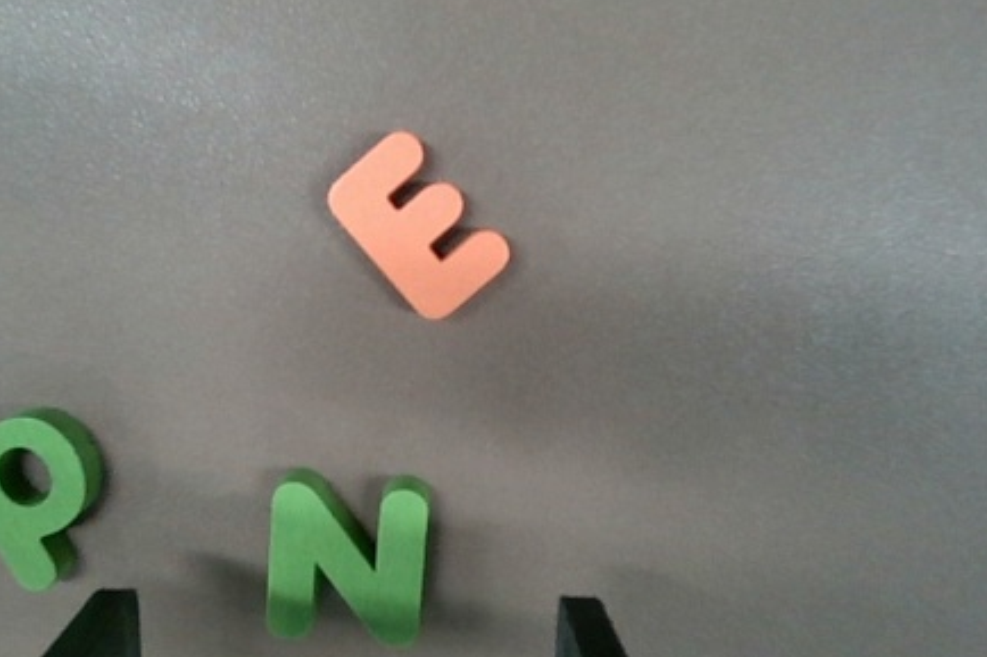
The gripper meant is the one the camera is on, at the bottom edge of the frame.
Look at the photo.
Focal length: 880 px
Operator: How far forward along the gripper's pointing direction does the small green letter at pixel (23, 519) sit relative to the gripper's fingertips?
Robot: 0.6 cm
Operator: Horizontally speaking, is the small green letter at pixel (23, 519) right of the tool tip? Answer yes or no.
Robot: no
